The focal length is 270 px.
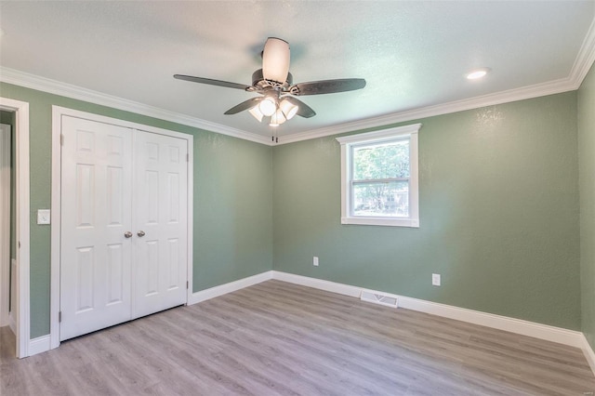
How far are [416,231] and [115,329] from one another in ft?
11.5

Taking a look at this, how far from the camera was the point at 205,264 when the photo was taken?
3758 mm

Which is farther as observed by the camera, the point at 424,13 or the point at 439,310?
the point at 439,310

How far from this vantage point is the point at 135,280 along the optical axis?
3047 mm

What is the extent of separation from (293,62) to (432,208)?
2296 millimetres

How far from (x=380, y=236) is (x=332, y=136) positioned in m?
1.63

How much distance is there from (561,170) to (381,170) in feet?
5.82

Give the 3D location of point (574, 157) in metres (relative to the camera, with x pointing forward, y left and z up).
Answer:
(2.50, -2.55, 0.37)

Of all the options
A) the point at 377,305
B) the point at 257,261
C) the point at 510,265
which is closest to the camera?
the point at 510,265

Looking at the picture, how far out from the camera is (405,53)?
204 centimetres

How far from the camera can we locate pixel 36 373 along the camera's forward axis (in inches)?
82.8

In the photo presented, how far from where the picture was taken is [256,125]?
12.9 ft

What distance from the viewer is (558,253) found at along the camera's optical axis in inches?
100

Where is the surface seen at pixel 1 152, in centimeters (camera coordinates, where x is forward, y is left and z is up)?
(273, 299, 45)

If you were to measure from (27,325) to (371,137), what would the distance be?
408 centimetres

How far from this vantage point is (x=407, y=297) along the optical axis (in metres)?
3.37

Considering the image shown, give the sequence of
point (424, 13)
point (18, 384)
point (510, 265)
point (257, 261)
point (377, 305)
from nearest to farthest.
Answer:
point (424, 13)
point (18, 384)
point (510, 265)
point (377, 305)
point (257, 261)

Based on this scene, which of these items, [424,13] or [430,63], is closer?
[424,13]

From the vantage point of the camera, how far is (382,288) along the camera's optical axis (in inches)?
141

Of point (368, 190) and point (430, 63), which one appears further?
point (368, 190)

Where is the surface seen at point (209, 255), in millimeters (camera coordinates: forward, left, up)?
(3809, 1236, -805)

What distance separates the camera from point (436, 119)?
3.21 meters

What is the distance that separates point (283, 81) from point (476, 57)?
5.03 feet
